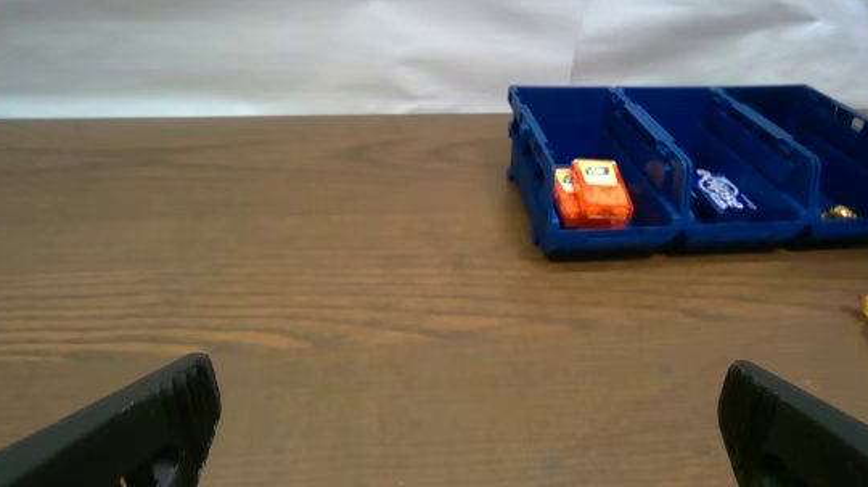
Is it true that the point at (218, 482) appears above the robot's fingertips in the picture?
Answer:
no
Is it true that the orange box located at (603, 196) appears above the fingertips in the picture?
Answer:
yes
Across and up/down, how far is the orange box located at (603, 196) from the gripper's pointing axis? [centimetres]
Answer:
right 8.9 cm; down 9.7 cm
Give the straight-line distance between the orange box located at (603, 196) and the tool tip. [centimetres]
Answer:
31.1 cm
